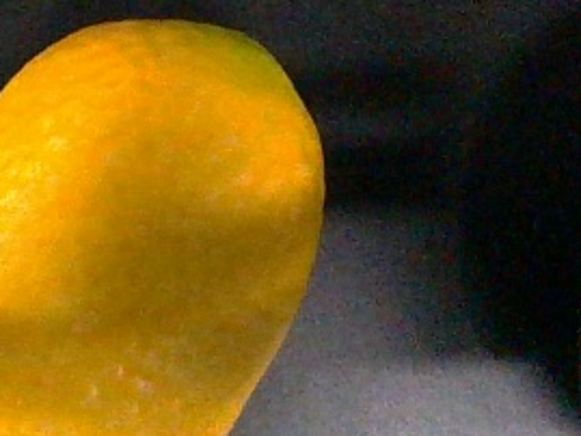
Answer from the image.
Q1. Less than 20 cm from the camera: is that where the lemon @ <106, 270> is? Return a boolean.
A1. True

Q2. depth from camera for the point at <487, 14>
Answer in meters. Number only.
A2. 0.157

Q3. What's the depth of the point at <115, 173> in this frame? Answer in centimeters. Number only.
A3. 10.8

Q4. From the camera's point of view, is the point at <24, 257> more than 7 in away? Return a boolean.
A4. False

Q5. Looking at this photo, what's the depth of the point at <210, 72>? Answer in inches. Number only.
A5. 4.6

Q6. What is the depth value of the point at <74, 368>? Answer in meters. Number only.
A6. 0.109

